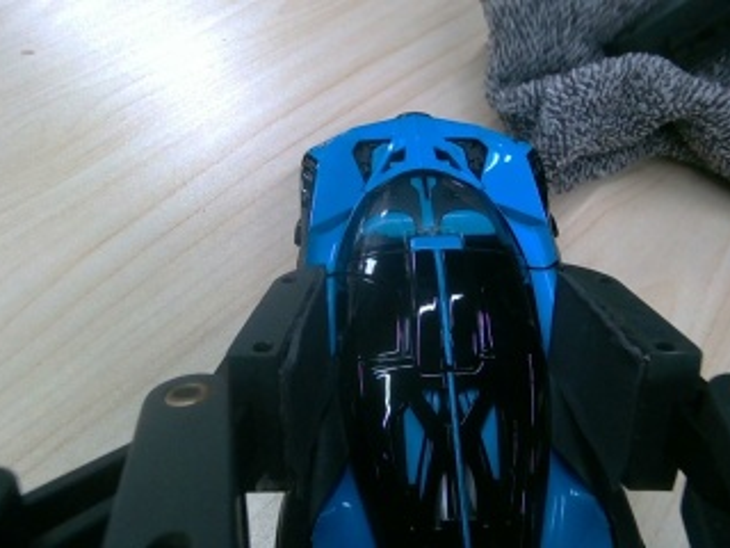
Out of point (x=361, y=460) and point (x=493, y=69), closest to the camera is point (x=361, y=460).
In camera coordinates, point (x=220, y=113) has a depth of 0.181 m.
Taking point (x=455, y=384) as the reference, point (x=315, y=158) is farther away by 0.046 m.
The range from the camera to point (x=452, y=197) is 0.113 m.
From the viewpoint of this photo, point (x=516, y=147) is 0.139 m away.
